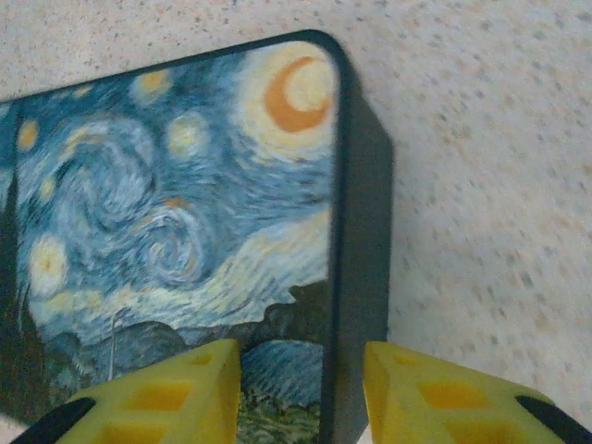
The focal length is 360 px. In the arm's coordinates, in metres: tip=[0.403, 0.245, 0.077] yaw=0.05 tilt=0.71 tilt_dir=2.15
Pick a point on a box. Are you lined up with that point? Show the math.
Box: pixel (167, 213)
Where the gripper would land if lowered straight down: (302, 360)
Gap right in the image ≈ -0.045 m
Gap up in the image ≈ 0.042 m
Image right, in the arm's axes = (cos(yaw), sin(yaw)) = (cos(0.05), sin(0.05)) = (0.999, 0.050)
Image up, in the arm's axes = (-sin(yaw), cos(yaw)) = (-0.050, 0.999)
Move = gap right * image right + gap up * image up = -0.045 * (0.999, 0.050) + 0.042 * (-0.050, 0.999) = (-0.047, 0.040) m
Goal = tip + move = (0.403, 0.245) + (-0.047, 0.040) = (0.356, 0.285) m
Length of the move = sqrt((-0.047)^2 + 0.040^2) = 0.062 m
Lined up (within 0.02 m)? 0.062 >= 0.02, so no
